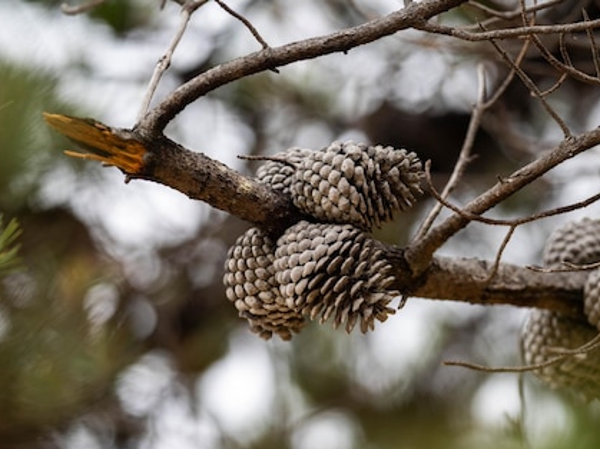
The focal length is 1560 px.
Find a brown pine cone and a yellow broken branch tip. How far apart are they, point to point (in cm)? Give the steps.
Brown pine cone: at (357, 183), depth ≈ 80.5 cm
Yellow broken branch tip: at (100, 143), depth ≈ 73.4 cm
Offset across the image ≈ 12.2 cm
Depth offset = 80.5 − 73.4 = 7.1 cm
Total distance = √(offset across the image² + depth offset²) = √(12.2² + 7.1²) = 14.1 cm
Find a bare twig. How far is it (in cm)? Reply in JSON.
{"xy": [464, 149], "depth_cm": 93.6}
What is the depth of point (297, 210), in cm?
82.4
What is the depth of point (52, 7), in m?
1.214
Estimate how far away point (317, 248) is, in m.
0.787
